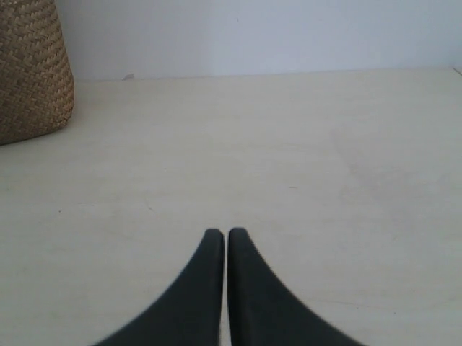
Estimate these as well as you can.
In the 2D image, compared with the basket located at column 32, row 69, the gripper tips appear lower.
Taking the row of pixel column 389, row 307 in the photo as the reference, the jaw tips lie above it.
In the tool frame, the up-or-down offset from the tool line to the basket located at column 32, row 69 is 2 centimetres up.
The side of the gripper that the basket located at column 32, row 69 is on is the left.
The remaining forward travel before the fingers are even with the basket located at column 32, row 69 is 37 centimetres.
